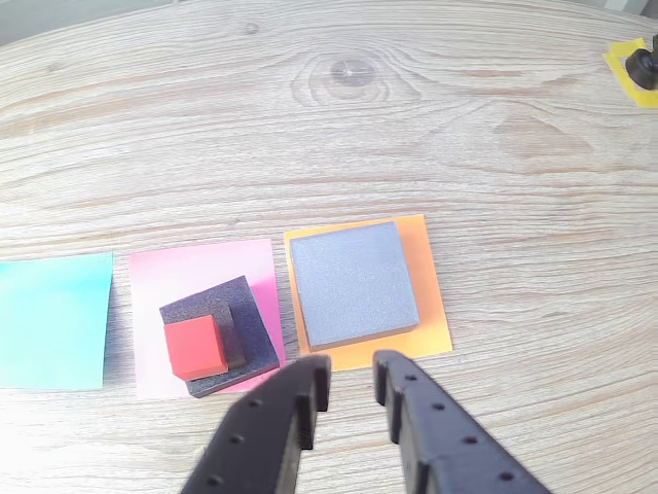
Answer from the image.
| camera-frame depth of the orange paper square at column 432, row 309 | 340 millimetres. |
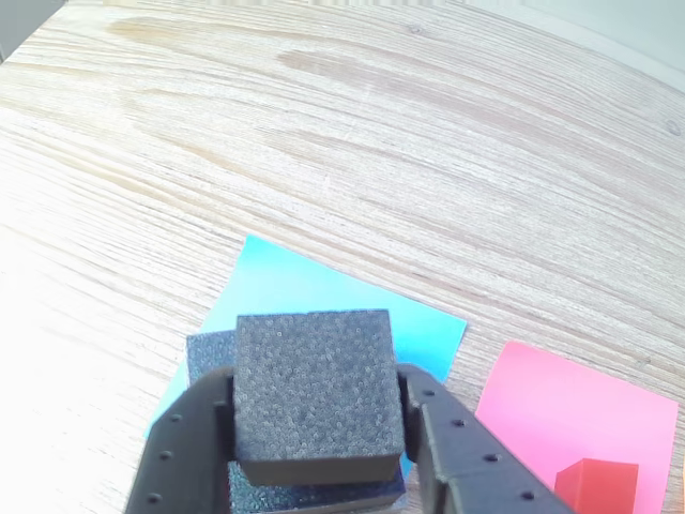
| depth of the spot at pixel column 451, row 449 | 88 millimetres. |
